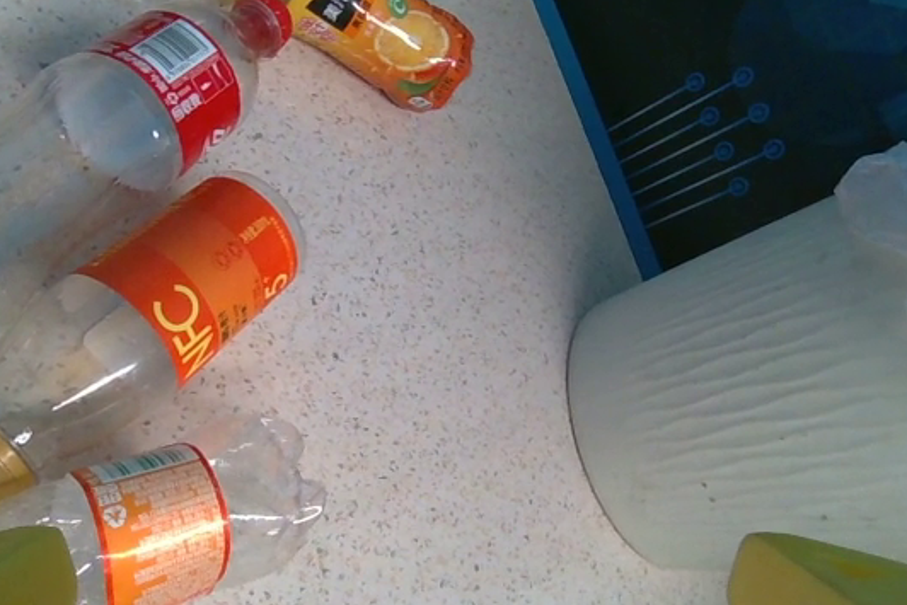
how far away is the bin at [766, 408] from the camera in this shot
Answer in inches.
14.7 inches
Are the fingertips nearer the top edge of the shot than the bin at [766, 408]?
No
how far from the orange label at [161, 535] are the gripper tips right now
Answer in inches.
5.5 inches
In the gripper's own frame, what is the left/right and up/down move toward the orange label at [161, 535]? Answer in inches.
Left by 2.9 inches and down by 3.2 inches
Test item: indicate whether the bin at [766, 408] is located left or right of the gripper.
Right
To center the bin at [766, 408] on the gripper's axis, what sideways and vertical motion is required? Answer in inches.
Right by 8.2 inches and down by 5.6 inches
